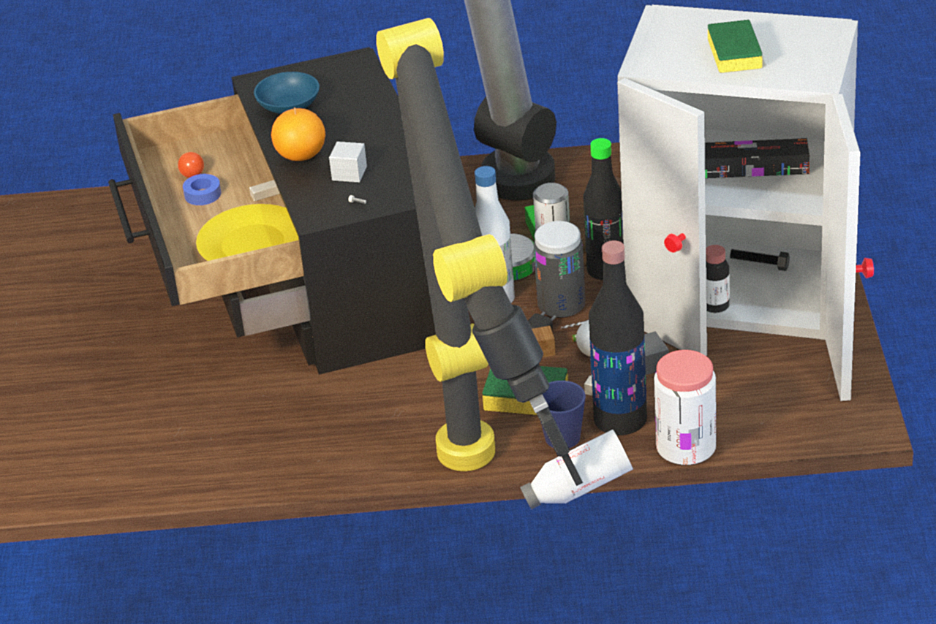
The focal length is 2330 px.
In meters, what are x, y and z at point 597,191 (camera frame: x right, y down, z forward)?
(0.193, -0.180, 3.484)

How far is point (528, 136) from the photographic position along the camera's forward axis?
12.099 feet

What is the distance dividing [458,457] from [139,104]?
2.73 meters

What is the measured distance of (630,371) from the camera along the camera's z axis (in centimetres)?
321.9

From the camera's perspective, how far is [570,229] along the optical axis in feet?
11.34

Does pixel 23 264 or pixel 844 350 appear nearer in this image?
pixel 844 350

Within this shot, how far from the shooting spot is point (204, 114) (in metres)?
3.63

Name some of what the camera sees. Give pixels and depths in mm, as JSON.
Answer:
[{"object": "plate", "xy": [245, 231], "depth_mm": 3435}]

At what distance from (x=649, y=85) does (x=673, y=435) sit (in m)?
0.49

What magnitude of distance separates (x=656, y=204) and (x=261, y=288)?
1.962 feet

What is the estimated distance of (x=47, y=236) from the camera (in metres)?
3.77

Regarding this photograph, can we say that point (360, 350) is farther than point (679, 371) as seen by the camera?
Yes

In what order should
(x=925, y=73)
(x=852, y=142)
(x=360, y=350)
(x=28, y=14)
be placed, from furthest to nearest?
(x=28, y=14) → (x=925, y=73) → (x=360, y=350) → (x=852, y=142)

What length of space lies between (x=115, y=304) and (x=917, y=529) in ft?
5.33

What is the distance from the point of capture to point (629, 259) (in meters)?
3.40

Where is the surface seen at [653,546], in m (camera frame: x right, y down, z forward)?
(0.347, 0.440, 4.370)

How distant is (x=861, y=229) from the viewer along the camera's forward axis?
5114mm

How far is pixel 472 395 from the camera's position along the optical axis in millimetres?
3191
